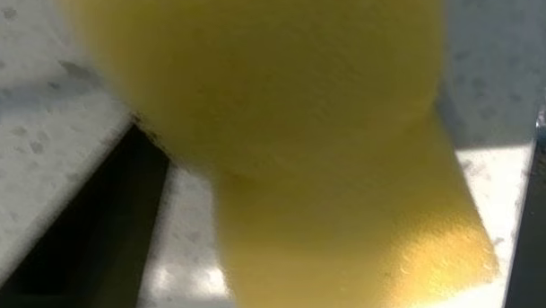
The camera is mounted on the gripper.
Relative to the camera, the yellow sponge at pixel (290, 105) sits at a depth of 10.2 cm.
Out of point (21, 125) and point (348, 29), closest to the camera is point (348, 29).
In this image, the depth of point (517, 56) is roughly 11.8 cm.
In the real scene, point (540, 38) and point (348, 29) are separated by 4.9 cm, point to point.
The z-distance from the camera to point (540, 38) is 11.6 cm.
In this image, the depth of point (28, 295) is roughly 8.0 cm.
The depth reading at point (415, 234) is 11.7 cm.
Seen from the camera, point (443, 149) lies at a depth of 11.4 cm.
